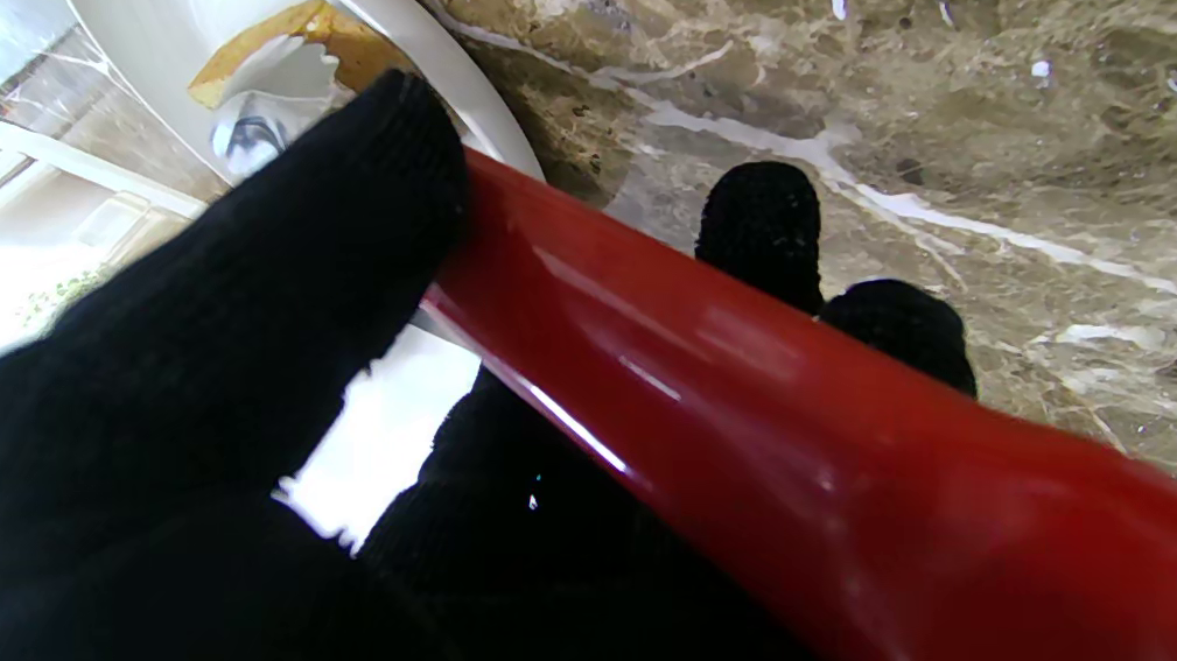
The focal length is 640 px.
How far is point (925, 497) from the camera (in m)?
0.067
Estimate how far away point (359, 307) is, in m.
0.073
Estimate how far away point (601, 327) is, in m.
0.088
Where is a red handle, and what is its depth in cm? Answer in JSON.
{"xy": [971, 551], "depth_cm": 6.4}
